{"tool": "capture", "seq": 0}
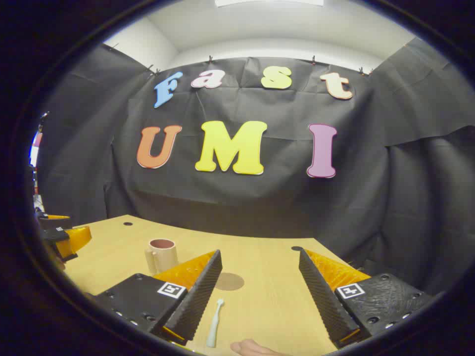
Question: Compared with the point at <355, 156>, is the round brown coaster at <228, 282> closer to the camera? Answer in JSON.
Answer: {"estimate": true}

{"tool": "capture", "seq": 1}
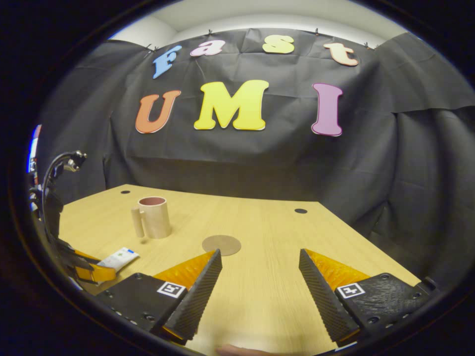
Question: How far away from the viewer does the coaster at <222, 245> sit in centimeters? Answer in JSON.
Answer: {"estimate_cm": 36.3}

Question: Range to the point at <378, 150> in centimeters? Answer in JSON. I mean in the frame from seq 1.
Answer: {"estimate_cm": 53.6}

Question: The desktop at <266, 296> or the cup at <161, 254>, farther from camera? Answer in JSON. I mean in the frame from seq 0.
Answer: {"estimate": "cup"}

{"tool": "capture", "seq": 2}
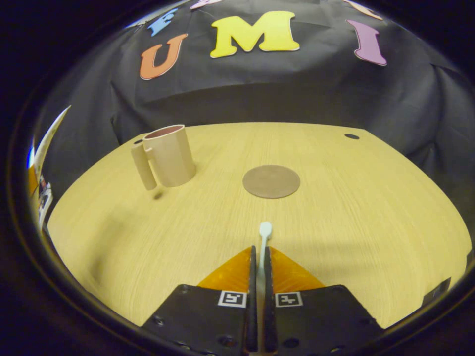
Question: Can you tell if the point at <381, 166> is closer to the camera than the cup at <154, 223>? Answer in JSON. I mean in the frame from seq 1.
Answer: {"estimate": false}

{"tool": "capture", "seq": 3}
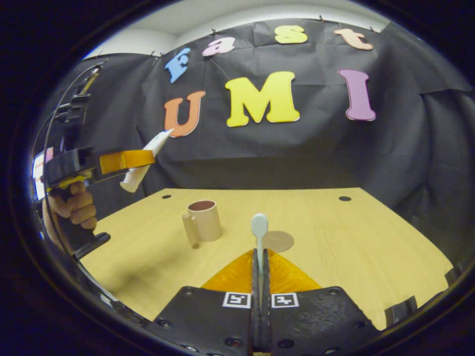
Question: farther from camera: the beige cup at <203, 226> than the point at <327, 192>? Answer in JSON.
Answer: {"estimate": false}

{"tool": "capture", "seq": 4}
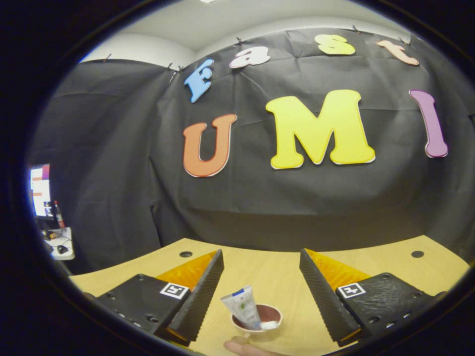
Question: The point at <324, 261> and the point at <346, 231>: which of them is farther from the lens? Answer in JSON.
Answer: {"estimate": "point at <346, 231>"}

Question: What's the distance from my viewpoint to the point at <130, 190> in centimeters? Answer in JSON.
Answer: {"estimate_cm": 76.1}

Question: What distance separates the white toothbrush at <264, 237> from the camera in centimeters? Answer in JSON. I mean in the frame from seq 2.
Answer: {"estimate_cm": 16.9}

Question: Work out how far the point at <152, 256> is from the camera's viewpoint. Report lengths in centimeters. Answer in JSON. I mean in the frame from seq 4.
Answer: {"estimate_cm": 55.7}

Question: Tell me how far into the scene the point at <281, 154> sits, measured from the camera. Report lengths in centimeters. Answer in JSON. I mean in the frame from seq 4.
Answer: {"estimate_cm": 55.3}

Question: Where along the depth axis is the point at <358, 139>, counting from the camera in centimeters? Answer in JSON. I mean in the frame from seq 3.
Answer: {"estimate_cm": 53.6}

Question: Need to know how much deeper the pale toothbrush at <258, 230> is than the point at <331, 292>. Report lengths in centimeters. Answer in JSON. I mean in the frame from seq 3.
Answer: {"estimate_cm": 7.9}

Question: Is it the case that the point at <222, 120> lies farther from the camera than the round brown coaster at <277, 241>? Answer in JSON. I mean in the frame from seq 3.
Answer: {"estimate": true}

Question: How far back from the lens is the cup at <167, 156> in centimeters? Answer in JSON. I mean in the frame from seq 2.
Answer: {"estimate_cm": 25.9}

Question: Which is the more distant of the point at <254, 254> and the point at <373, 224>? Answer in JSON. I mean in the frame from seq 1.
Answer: {"estimate": "point at <373, 224>"}

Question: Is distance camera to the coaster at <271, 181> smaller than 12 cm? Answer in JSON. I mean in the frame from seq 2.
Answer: {"estimate": false}

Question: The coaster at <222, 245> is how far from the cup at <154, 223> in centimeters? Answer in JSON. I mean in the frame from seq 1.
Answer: {"estimate_cm": 18.8}

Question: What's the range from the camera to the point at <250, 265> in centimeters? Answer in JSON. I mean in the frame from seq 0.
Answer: {"estimate_cm": 46.5}

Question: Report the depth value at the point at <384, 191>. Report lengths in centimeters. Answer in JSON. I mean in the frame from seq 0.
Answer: {"estimate_cm": 56.1}

